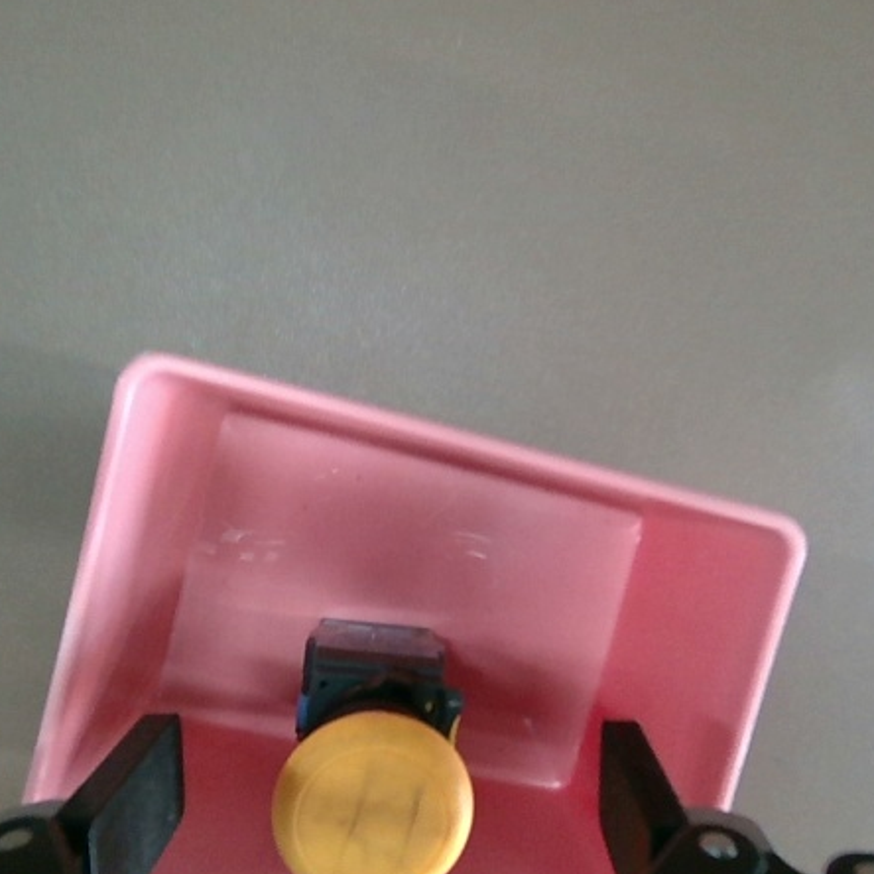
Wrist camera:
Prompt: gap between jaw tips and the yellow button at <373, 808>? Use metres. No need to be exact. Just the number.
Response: 0.02

